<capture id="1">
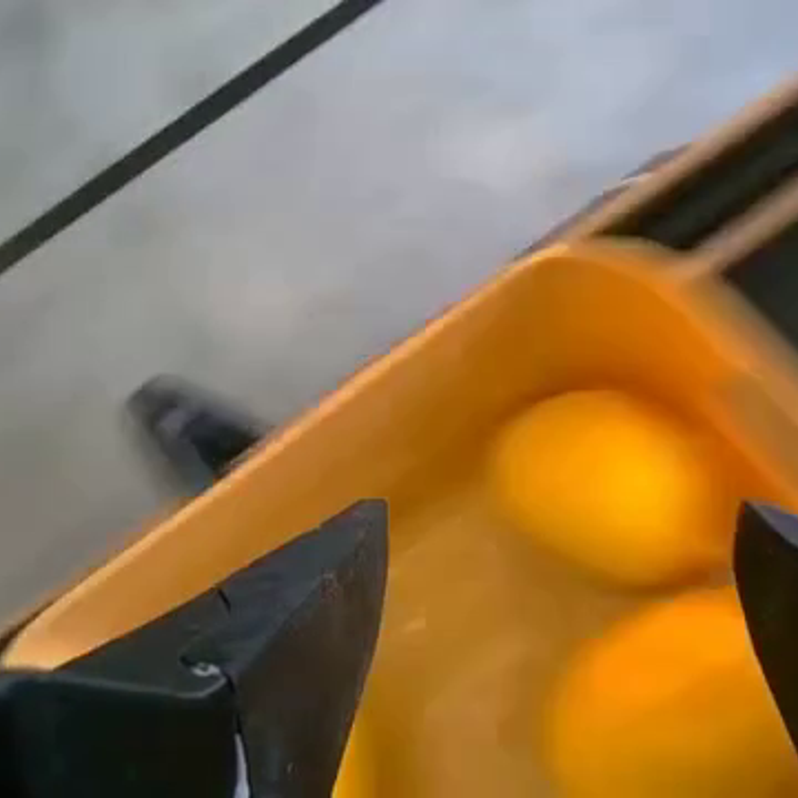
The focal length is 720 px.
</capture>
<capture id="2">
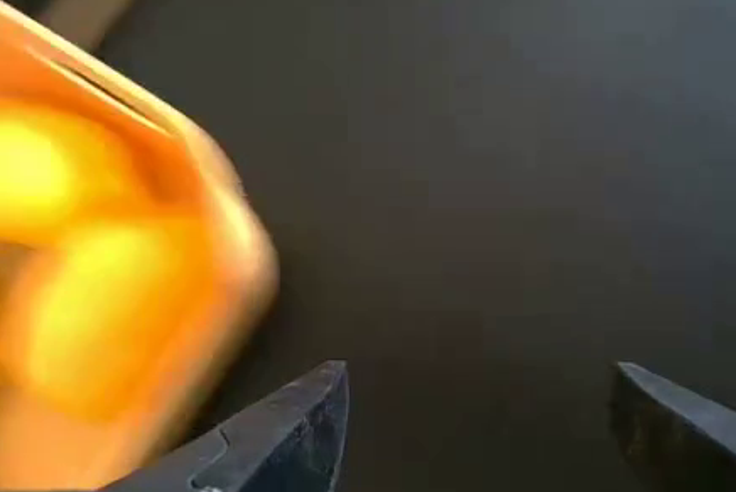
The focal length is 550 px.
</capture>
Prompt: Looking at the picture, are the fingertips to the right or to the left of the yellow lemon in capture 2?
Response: Right

